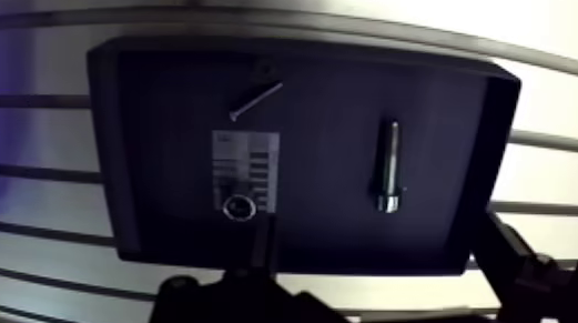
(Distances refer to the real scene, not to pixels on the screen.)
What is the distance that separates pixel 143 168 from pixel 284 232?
0.091m

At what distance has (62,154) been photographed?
9.39 inches

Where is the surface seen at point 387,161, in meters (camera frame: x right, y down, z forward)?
(0.052, 0.000, 0.222)

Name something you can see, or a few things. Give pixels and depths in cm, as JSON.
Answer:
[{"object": "tray", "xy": [113, 153], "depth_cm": 20.4}]

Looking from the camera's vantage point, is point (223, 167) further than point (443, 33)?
Yes

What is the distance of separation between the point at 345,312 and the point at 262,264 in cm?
19.1

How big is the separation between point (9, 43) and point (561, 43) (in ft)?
1.056

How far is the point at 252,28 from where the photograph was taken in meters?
0.207

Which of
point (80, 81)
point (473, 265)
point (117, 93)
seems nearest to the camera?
point (117, 93)

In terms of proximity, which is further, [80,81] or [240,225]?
[240,225]

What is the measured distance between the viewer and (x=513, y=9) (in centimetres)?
19.5

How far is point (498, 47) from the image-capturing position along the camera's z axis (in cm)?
21.0

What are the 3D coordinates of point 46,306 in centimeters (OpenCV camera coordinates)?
(-20.8, 12.1, 30.4)

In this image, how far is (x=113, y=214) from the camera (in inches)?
8.68

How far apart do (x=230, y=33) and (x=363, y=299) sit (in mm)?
200

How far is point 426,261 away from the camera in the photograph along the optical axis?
0.828ft

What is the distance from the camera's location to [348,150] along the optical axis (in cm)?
22.9

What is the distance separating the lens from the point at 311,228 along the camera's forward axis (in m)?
0.252
